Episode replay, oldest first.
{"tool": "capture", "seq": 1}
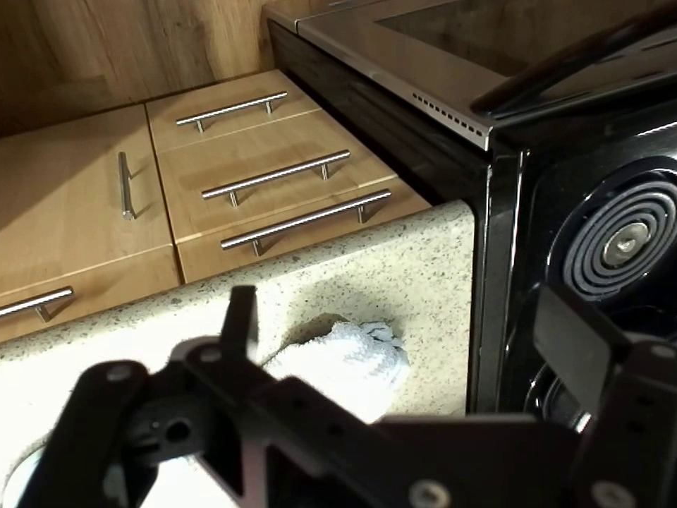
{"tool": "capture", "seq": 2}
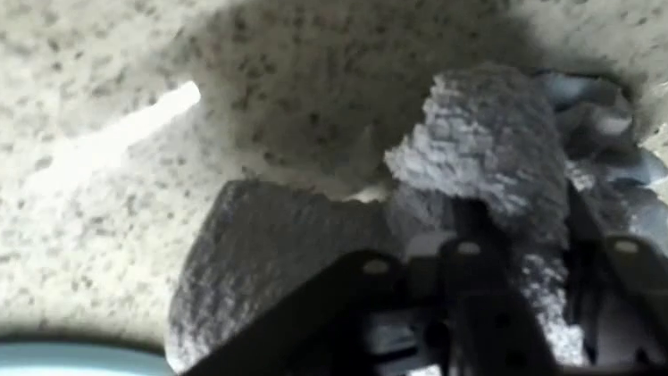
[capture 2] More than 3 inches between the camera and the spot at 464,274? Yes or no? yes
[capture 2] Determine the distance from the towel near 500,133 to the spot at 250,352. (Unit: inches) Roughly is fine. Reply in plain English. distance from the towel near 500,133 to the spot at 250,352 is roughly 3 inches
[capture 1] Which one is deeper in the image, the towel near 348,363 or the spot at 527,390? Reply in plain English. Of the spot at 527,390 and the towel near 348,363, the one with the larger depth is the spot at 527,390.
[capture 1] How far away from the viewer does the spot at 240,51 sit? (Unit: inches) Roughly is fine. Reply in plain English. Relative to the camera, the spot at 240,51 sits at a depth of 45 inches.
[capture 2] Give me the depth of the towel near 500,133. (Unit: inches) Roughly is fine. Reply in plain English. The range from the camera to the towel near 500,133 is 6 inches.
